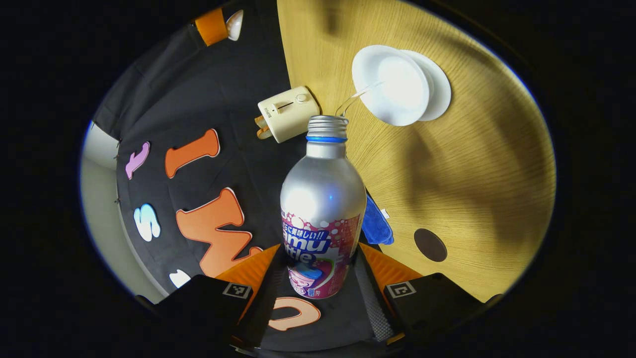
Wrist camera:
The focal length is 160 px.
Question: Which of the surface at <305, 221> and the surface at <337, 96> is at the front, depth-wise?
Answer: The surface at <305, 221>.

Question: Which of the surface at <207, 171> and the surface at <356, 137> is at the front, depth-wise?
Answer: The surface at <356, 137>.

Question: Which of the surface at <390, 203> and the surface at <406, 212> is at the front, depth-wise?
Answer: The surface at <406, 212>.

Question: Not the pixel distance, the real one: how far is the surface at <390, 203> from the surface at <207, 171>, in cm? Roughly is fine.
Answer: 64 cm.

